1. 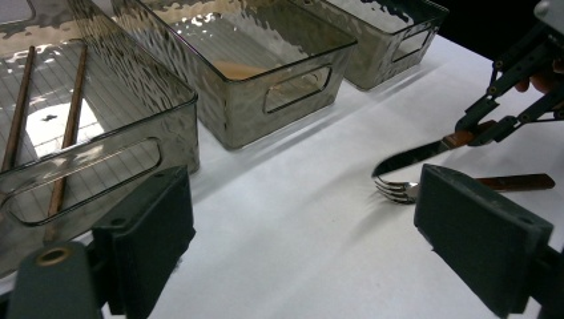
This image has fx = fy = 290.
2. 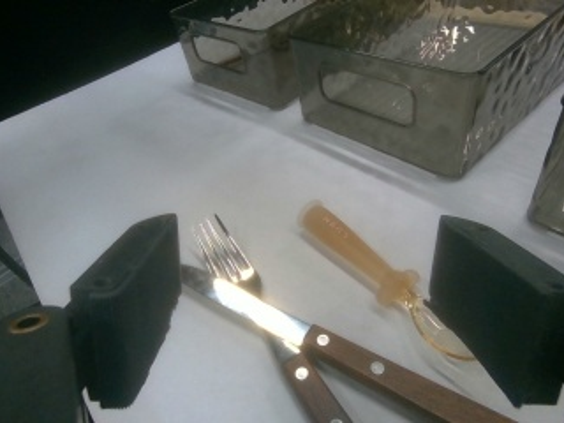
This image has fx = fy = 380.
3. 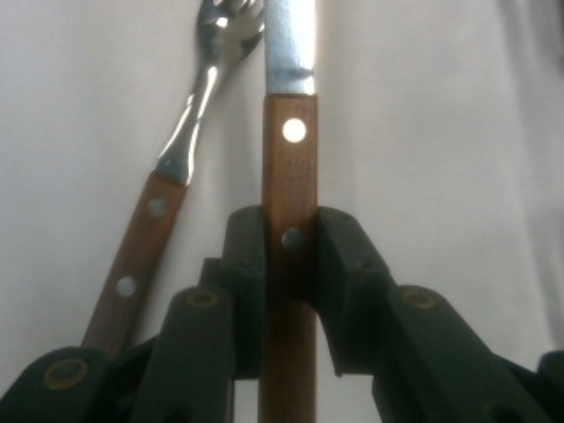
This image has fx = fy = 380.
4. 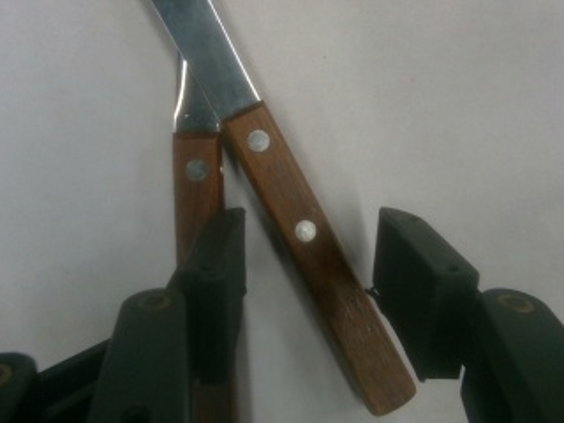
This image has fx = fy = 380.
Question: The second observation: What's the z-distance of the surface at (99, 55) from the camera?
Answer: Roughly 1171 millimeters.

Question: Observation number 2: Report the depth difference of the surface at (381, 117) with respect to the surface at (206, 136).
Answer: Approximately -86 millimeters.

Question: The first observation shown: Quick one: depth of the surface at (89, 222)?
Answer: 193 millimeters from the camera.

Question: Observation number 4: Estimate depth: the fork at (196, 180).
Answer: The depth is 105 millimeters.

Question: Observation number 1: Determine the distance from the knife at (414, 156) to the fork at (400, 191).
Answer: 35 millimeters

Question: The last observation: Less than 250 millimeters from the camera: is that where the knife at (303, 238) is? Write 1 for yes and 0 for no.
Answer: 1

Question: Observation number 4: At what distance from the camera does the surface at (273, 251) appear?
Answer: Somewhere near 118 millimeters.

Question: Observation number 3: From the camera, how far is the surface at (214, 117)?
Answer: Its depth is about 135 millimeters.

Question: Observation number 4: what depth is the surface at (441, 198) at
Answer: Roughly 122 millimeters.

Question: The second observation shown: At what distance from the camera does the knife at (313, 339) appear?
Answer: 185 millimeters, roughly.

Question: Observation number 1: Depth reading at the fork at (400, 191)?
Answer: Roughly 252 millimeters from the viewpoint.

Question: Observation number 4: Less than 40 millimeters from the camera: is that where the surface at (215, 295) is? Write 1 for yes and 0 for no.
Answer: 0

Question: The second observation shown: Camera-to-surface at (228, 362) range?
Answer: Looks like 196 millimeters.

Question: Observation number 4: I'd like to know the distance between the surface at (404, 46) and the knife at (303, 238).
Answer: I'd say 66 millimeters.

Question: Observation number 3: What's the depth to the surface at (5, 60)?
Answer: Roughly 122 millimeters from the viewpoint.

